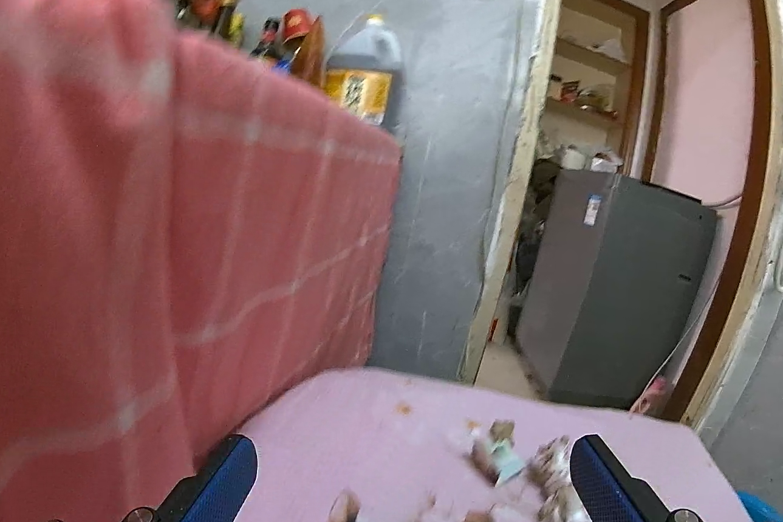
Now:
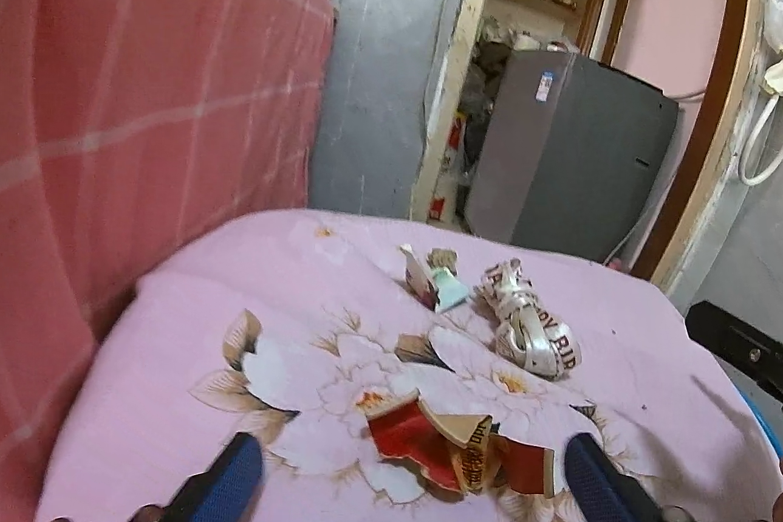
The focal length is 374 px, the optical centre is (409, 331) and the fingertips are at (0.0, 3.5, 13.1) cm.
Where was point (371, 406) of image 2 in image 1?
out of view
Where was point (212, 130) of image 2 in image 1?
[302, 300]
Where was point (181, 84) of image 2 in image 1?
[280, 267]
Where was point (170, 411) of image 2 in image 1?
out of view
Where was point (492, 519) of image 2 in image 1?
out of view
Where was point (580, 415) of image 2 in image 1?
out of view
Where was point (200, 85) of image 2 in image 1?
[295, 265]
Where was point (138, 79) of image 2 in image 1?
[246, 273]
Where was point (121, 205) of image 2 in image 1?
[228, 379]
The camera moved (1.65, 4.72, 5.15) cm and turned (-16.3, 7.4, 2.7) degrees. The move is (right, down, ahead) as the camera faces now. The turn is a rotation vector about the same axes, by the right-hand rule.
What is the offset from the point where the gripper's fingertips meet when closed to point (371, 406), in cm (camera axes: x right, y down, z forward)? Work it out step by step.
In image 1: out of view, so can't triangulate
Depth by eye ~ 15.5 cm
Right of the camera = (x - centre x) * depth / focal length = (371 - 409) * 15.5 / 374 = -1.6 cm
Down from the camera = (y - centre y) * depth / focal length = (406 - 331) * 15.5 / 374 = 3.1 cm
From the fingertips = (right, down, depth) - fingertips = (-1.6, 3.1, 15.5) - (0.0, 3.5, 13.1) = (-1.6, -0.4, 2.4) cm
Between the fingers? no
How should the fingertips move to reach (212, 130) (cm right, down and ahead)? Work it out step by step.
In image 1: (302, 300)
Lens distortion: too large to triangulate
Depth by eye ~ 22.4 cm
Right of the camera ~ -14.9 cm
Down from the camera ~ -15.2 cm
From the fingertips = (right, down, depth) - fingertips = (-14.9, -15.2, 22.4) - (0.0, 3.5, 13.1) = (-14.9, -18.7, 9.3) cm
Between the fingers? no
